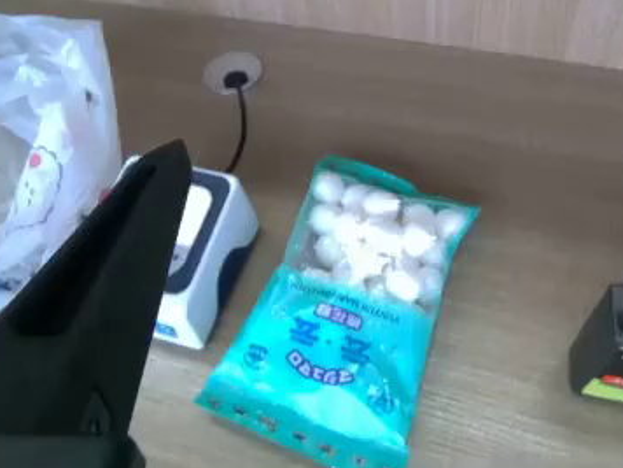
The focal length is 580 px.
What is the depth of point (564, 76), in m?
0.563
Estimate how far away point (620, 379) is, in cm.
33.7
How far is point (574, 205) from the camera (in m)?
0.472
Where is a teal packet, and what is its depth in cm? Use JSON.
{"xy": [317, 377], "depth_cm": 35.8}
